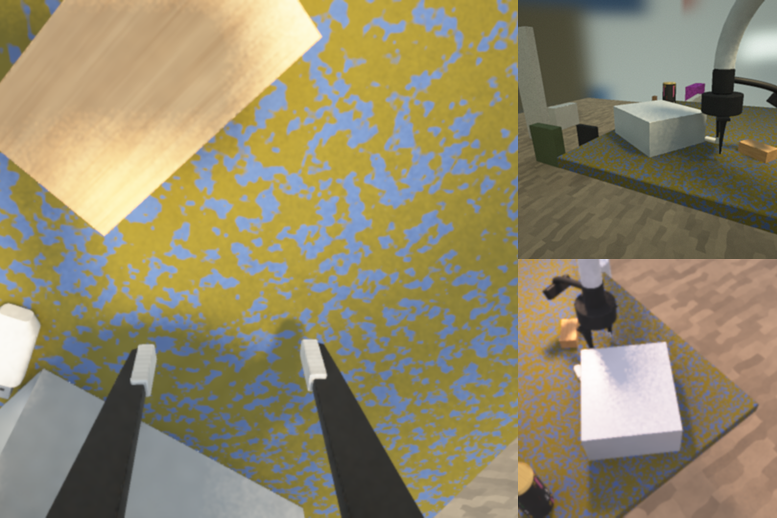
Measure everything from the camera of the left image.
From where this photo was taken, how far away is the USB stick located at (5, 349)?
14.0 cm
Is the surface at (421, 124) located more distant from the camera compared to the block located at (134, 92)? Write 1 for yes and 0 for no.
1
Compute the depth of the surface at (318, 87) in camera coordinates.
11.1 cm
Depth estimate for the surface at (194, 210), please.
12.7 cm
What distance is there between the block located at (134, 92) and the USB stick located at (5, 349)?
11.3 cm
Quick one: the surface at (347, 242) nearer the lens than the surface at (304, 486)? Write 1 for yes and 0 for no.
1
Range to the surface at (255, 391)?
17.8 cm
